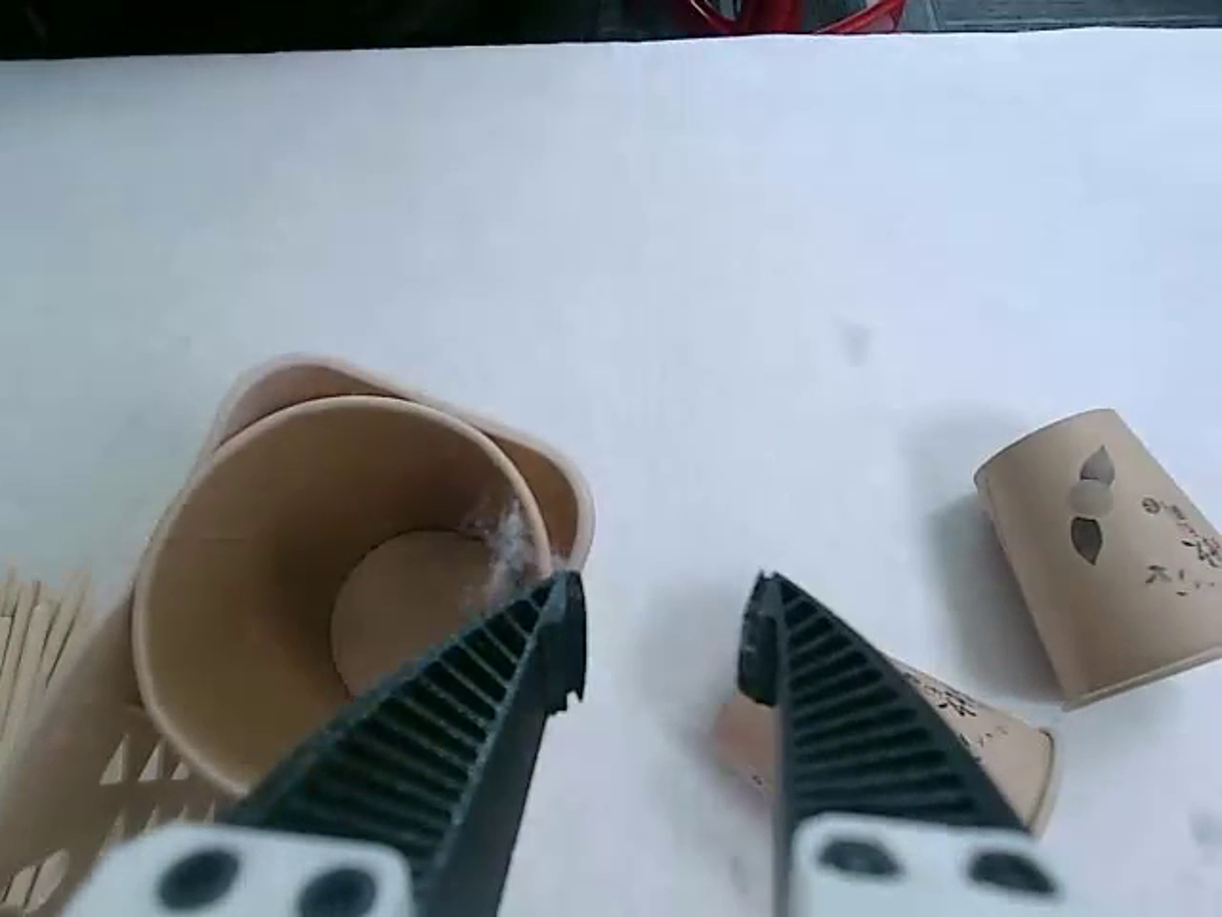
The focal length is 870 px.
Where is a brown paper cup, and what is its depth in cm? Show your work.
Position in the image: (1114, 554)
Edges: (1059, 421), (1166, 674)
Span in the image = sqrt((1166 - 1059)^2 + (674 - 421)^2) = 275 px
Real span ≈ 7.9 cm
Distance = focal length * real span / span in the image = 870 * 7.9 / 275 = 25.0 cm
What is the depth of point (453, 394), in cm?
33.0
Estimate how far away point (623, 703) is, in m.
0.298
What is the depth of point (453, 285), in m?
0.342
